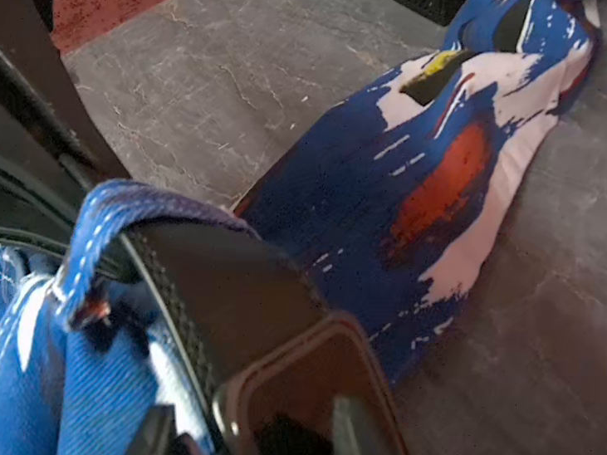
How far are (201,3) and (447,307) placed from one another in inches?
15.80

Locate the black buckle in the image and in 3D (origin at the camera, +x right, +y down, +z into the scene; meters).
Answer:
(294,409), at (-0.002, 0.026, 0.096)

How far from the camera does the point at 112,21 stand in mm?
618

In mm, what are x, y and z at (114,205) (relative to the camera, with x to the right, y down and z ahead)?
(-40, -5, 114)

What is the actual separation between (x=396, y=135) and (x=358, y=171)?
3.5 cm

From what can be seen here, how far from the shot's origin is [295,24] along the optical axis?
0.520 meters

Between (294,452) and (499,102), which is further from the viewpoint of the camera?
(499,102)

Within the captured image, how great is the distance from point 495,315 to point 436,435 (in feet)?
0.236

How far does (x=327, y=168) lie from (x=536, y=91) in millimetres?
152

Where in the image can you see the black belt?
(222,289)

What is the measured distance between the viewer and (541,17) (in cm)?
38.4

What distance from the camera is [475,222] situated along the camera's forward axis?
1.149 feet

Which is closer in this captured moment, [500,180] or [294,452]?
[294,452]

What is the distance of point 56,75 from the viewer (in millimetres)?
140

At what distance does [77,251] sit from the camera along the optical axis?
0.114 m

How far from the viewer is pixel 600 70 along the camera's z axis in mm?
424

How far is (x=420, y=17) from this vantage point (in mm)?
493

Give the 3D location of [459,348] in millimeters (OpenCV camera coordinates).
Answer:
(85, 59, 340)
